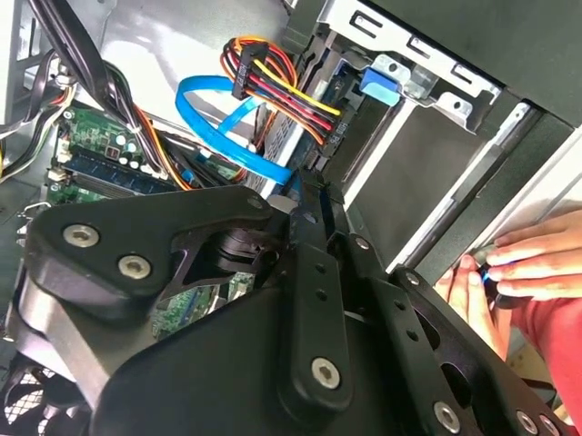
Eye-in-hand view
Question: How far back from the lens is pixel 154,238?
Answer: Somewhere near 3.1 in.

Question: How much is the distance from pixel 154,238 to pixel 309,204?
Answer: About 2.5 in apart.

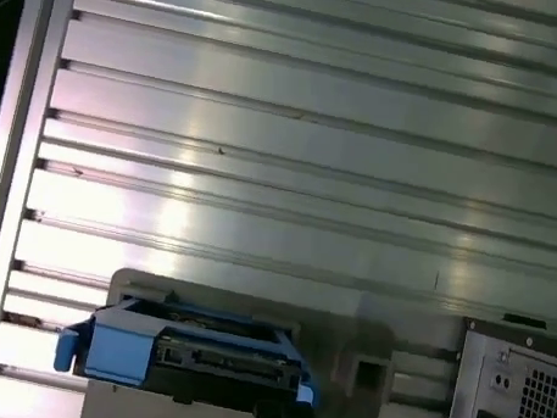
Question: How far back from the lens is pixel 237,313?
Answer: Somewhere near 14.1 in.

Question: How much is the distance from pixel 317,241 to pixel 237,313?
Answer: About 3.3 in apart.

